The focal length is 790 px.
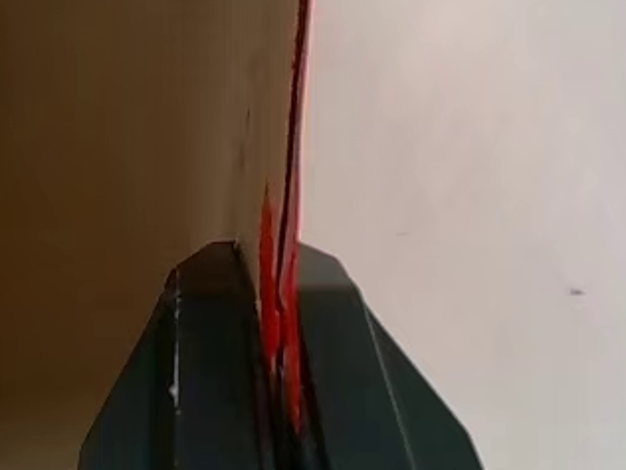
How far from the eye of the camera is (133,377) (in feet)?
0.214

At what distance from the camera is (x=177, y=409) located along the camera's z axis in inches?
2.42

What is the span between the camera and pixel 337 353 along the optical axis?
0.068m

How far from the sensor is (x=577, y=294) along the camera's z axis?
0.177 meters

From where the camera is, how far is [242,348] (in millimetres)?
68

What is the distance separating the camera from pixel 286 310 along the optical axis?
6.9 centimetres

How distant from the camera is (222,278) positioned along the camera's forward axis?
7.6 cm
